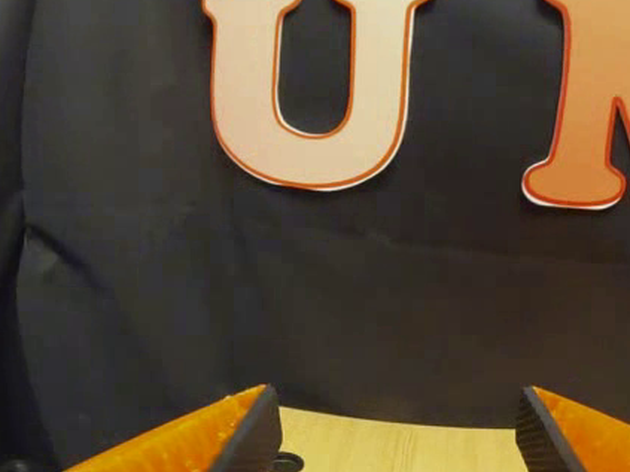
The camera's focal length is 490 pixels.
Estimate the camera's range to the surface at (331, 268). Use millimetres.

It's roughly 633 mm from the lens.

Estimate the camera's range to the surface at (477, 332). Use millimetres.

It's roughly 588 mm from the lens.

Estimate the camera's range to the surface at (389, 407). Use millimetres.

It's roughly 672 mm from the lens.

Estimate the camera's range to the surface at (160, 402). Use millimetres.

It's roughly 725 mm from the lens.

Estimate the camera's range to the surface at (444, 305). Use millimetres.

It's roughly 592 mm from the lens.

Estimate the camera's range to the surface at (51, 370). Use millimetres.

It's roughly 676 mm from the lens.

